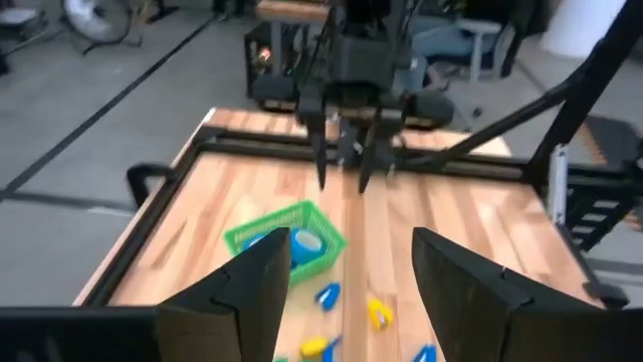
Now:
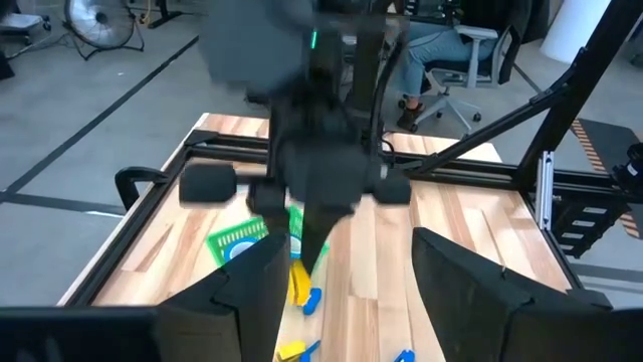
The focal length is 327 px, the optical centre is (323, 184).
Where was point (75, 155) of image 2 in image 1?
[75, 152]
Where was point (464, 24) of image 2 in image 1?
[467, 17]
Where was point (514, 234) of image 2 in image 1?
[528, 229]
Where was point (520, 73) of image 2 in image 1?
[522, 67]
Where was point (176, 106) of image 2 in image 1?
[176, 101]
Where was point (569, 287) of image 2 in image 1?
[586, 280]
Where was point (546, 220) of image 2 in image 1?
[559, 214]
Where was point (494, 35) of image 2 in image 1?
[496, 29]
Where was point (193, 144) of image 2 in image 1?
[202, 139]
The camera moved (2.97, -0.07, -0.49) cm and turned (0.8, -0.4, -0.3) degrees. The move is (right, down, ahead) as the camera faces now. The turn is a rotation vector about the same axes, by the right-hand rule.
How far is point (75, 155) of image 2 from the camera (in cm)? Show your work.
In image 1: (75, 152)
Lens distortion: small
Without the rotation = (75, 152) rotated by (-0.8, 0.4, 0.3) degrees = (79, 155)
Parallax in x = 79 - 75 = 4 px, too small to triangulate
Depth ~ 200.6 cm
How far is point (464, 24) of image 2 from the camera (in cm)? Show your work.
In image 1: (467, 17)
Lens distortion: small
Without the rotation = (467, 17) rotated by (-0.8, 0.4, 0.3) degrees = (470, 23)
Parallax in x = 470 - 464 = 6 px, too small to triangulate
Depth ~ 200.1 cm
